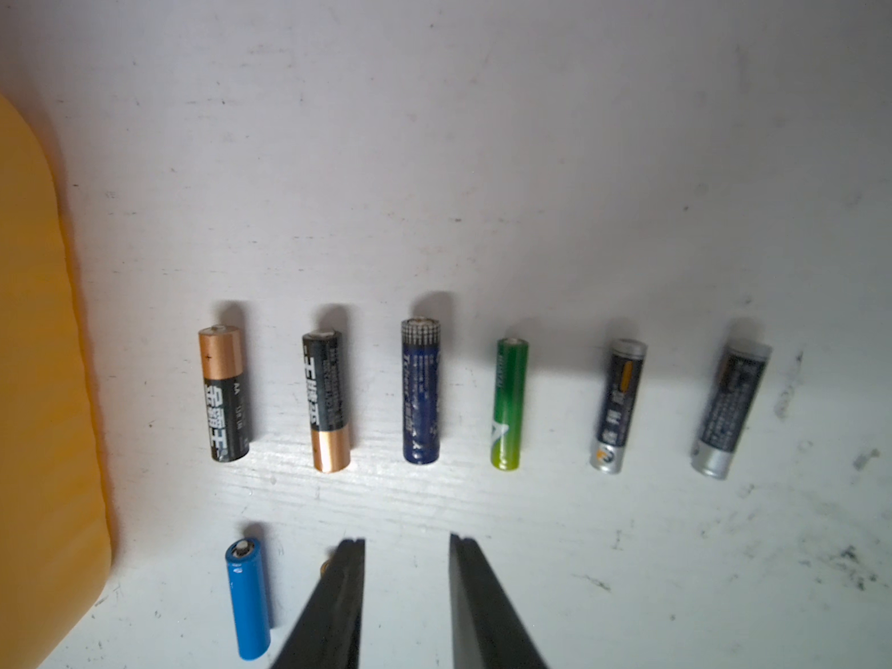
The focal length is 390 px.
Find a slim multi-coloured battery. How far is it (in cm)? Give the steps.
Pixel: (746, 355)
Opposite edges: (704, 474), (751, 340)
Size in pixels = sqrt((751 - 704)^2 + (474 - 340)^2) = 142 px
Physical size ≈ 4.2 cm
Depth = focal length * physical size / size in pixels = 390 * 4.2 / 142 = 11.5 cm
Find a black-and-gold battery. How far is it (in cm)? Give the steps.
Pixel: (220, 338)
Opposite edges: (219, 324), (232, 460)
Size in pixels = sqrt((232 - 219)^2 + (460 - 324)^2) = 137 px
Physical size ≈ 4.8 cm
Depth = focal length * physical size / size in pixels = 390 * 4.8 / 137 = 13.7 cm
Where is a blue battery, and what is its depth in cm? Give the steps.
Pixel: (418, 329)
Opposite edges: (420, 317), (420, 463)
Size in pixels = 463 - 317 = 146 px
Physical size ≈ 4.8 cm
Depth = focal length * physical size / size in pixels = 390 * 4.8 / 146 = 12.8 cm
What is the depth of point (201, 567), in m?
0.18
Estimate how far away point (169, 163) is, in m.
0.14
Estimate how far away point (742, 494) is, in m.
0.13
